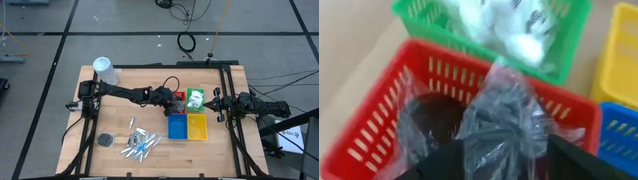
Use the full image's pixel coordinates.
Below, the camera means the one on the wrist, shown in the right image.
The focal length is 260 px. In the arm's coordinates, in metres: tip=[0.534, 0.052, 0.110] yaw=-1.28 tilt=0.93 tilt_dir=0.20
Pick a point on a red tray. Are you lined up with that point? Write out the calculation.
Red tray: at (376, 151)
Going straight down, the gripper lands at: (494, 163)
Gap right in the picture ≈ -0.074 m
Gap up in the picture ≈ 0.023 m
Picture right, in the arm's axes = (cos(yaw), sin(yaw)) = (cos(-1.28), sin(-1.28)) = (0.287, -0.958)
Picture up, in the arm's axes = (-sin(yaw), cos(yaw)) = (0.958, 0.287)
Move = gap right × picture right + gap up × picture up = -0.074 × (0.287, -0.958) + 0.023 × (0.958, 0.287) = (0.001, 0.077) m
New position = tip + move = (0.534, 0.052) + (0.001, 0.077) = (0.535, 0.129) m
Distance to move = √(0.001² + 0.077²) = 0.077 m
Lined up (within 0.02 m)? 0.077 ≥ 0.02, so no
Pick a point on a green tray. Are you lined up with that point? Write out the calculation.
Green tray: at (572, 13)
Going straight down, the gripper lands at: (494, 163)
Gap right in the picture ≈ 0.083 m
Gap up in the picture ≈ 0.157 m
Picture right, in the arm's axes = (cos(yaw), sin(yaw)) = (cos(-1.28), sin(-1.28)) = (0.287, -0.958)
Picture up, in the arm's axes = (-sin(yaw), cos(yaw)) = (0.958, 0.287)
Move = gap right × picture right + gap up × picture up = 0.083 × (0.287, -0.958) + 0.157 × (0.958, 0.287) = (0.174, -0.034) m
New position = tip + move = (0.534, 0.052) + (0.174, -0.034) = (0.708, 0.018) m
Distance to move = √(0.174² + (-0.034)²) = 0.177 m
Lined up (within 0.02 m)? 0.177 ≥ 0.02, so no
